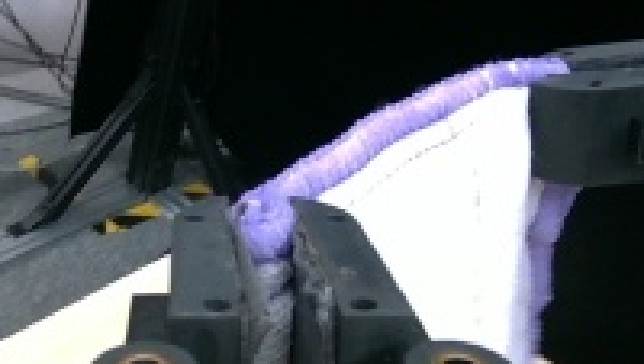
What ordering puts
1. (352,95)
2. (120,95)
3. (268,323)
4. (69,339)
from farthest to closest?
(120,95), (352,95), (69,339), (268,323)

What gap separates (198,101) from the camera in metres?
1.479

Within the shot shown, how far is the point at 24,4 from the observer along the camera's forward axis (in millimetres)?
1785

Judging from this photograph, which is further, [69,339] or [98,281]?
[98,281]

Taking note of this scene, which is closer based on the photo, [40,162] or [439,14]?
[439,14]

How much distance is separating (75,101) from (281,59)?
457mm

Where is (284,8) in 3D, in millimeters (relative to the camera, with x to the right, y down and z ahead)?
(-74, -325, 1328)

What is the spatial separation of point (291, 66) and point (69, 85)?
0.801 meters

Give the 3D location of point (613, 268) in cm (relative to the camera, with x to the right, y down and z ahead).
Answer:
(42.4, 13.0, 111.6)

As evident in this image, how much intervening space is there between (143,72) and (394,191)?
4.506ft

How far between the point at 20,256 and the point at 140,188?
34.4 centimetres

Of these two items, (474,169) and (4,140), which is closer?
(474,169)

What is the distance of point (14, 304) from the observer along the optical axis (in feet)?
4.005

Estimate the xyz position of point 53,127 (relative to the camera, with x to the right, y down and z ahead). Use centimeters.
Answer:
(-68.7, -14.2, 171.2)

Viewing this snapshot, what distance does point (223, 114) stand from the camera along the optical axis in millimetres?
1498

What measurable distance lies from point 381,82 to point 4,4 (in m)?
0.967

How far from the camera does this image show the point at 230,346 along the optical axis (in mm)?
76

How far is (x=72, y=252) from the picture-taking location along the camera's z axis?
4.512 ft

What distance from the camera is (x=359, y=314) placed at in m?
0.076

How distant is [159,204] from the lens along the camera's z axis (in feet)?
5.126

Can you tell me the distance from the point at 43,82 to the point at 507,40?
4.239 ft

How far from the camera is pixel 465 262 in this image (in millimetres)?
162

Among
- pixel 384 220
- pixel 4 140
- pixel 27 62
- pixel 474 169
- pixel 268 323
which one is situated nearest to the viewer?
pixel 268 323
